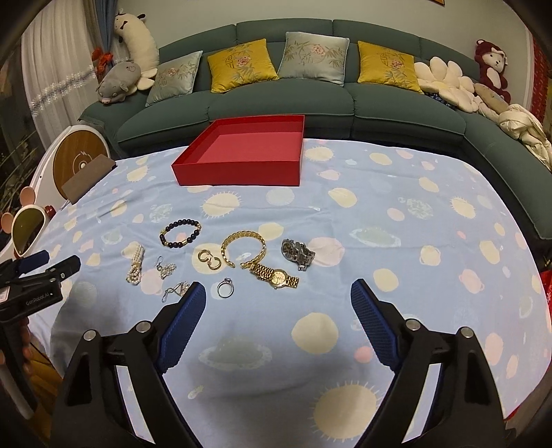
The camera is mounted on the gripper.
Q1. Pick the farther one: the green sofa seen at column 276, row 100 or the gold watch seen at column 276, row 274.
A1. The green sofa.

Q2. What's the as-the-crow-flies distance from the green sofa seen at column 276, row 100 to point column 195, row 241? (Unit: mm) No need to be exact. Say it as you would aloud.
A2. Eight hundred forty-nine millimetres.

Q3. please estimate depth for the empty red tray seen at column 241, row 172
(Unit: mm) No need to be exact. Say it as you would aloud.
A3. Three hundred fifty-two millimetres.

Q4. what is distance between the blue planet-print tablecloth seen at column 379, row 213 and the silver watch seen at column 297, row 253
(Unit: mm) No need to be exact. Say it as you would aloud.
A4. One hundred forty-nine millimetres.

